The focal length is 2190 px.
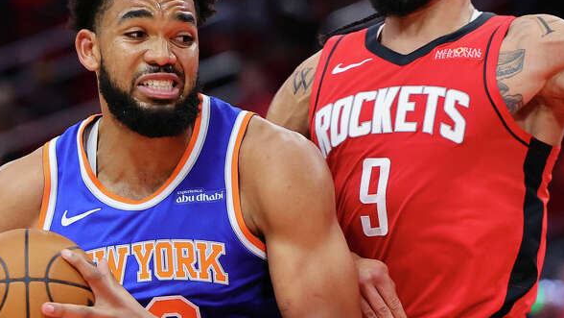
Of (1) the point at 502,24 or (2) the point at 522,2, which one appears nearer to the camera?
(1) the point at 502,24

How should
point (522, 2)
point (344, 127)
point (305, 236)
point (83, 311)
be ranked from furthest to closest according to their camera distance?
point (522, 2) > point (344, 127) > point (305, 236) > point (83, 311)

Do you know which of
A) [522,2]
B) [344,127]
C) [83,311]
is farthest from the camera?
[522,2]

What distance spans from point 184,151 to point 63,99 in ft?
54.2

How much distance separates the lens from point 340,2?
2517 cm

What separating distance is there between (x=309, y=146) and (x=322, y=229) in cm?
46

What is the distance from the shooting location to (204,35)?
2497 centimetres

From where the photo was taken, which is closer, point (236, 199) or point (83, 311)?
point (83, 311)

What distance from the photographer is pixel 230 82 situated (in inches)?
938

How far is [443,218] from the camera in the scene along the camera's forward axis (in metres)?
7.48

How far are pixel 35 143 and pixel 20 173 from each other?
14660 mm

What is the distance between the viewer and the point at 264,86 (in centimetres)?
2047

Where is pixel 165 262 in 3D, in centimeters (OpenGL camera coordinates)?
(-37, -33, -690)

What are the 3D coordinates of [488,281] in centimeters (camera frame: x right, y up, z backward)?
(70, -41, -745)

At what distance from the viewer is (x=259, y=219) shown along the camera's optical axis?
22.8ft

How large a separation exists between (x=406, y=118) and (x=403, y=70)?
30cm

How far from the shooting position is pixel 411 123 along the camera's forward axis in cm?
766

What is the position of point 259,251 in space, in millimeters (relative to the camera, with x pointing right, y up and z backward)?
(-71, -291, -6933)

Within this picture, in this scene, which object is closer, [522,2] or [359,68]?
[359,68]

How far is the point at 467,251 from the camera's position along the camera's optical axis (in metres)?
7.42

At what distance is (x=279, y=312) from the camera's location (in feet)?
23.4

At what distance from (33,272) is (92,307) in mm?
423

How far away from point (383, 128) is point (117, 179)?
1.00 metres
